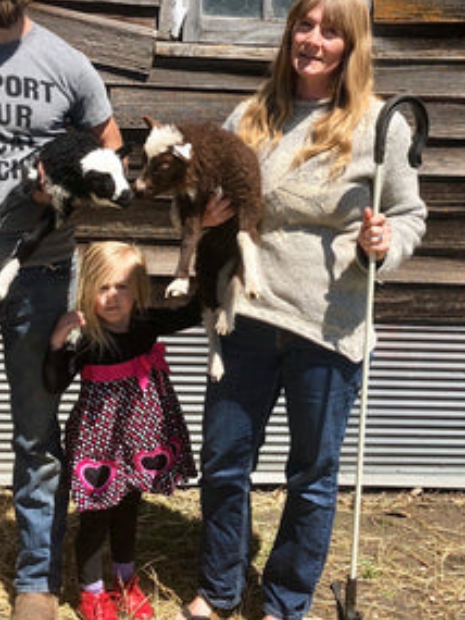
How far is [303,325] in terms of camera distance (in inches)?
134

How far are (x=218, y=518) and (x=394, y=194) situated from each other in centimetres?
124

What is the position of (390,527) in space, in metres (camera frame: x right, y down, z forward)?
(0.70, 0.96, 4.98)

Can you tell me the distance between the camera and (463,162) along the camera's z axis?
503 centimetres

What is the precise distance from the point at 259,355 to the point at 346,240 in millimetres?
473

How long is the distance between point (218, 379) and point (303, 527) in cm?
54

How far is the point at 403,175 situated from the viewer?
3.34m

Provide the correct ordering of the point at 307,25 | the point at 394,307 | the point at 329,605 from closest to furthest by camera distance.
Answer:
the point at 307,25, the point at 329,605, the point at 394,307

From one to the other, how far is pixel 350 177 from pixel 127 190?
691 millimetres

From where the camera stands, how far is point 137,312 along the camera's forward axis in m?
3.71

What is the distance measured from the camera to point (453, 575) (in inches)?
179

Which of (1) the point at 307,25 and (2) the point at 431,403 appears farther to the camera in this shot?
(2) the point at 431,403

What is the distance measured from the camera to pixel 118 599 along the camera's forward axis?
13.0ft

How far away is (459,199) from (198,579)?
7.14 feet

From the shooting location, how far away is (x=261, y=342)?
351cm

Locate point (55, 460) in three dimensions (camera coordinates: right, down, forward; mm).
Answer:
(-597, 499, 3692)

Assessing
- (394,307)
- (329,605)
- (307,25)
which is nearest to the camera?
(307,25)

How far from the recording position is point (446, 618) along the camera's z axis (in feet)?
13.8

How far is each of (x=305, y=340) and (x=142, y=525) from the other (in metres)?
1.61

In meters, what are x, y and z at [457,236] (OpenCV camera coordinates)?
(1.06, -0.35, 5.13)

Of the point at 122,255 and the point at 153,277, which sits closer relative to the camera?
the point at 122,255

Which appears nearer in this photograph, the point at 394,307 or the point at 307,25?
the point at 307,25

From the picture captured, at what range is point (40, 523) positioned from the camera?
146 inches
